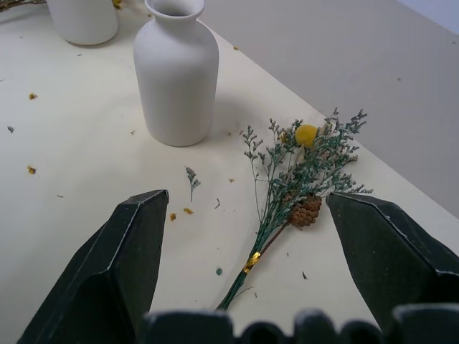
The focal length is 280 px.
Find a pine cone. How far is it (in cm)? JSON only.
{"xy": [305, 213], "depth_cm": 26.2}
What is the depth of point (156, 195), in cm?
9.3
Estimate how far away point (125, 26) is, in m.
0.414
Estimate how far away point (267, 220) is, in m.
0.272
